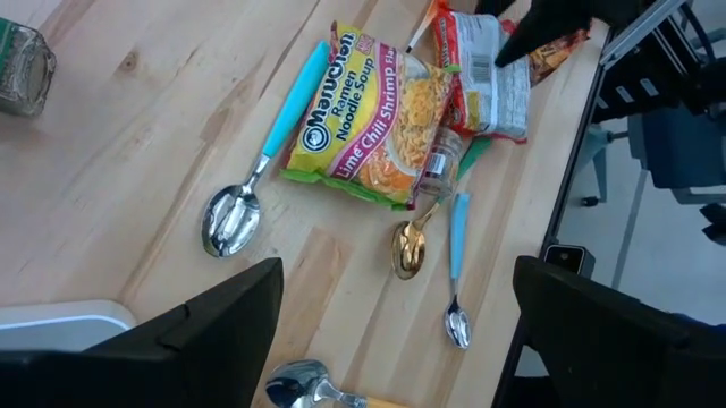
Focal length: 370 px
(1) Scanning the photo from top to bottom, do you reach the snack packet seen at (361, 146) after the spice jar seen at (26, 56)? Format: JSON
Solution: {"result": "yes"}
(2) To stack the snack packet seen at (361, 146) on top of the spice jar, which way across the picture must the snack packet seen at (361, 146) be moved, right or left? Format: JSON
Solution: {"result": "left"}
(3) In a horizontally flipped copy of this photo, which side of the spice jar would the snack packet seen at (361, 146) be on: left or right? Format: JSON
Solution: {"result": "left"}
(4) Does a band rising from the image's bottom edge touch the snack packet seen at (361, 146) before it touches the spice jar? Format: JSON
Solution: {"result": "yes"}
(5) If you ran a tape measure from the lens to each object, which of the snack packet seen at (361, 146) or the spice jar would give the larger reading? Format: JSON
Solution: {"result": "the snack packet"}
